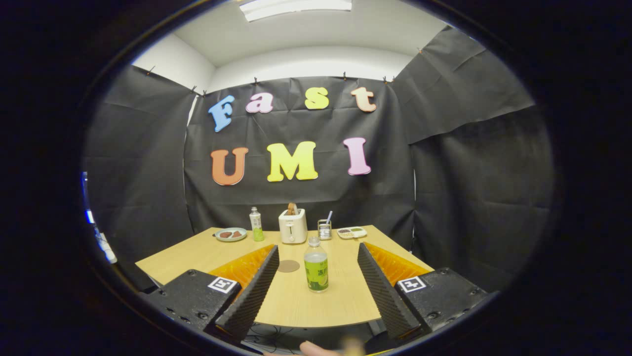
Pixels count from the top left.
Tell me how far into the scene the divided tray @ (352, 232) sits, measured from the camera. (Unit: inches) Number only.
32
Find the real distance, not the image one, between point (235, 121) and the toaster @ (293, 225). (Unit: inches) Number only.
40
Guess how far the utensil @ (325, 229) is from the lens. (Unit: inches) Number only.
32
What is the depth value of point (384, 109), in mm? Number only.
1089
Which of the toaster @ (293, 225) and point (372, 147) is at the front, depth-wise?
toaster @ (293, 225)
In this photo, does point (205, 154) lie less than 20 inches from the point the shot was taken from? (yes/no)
no
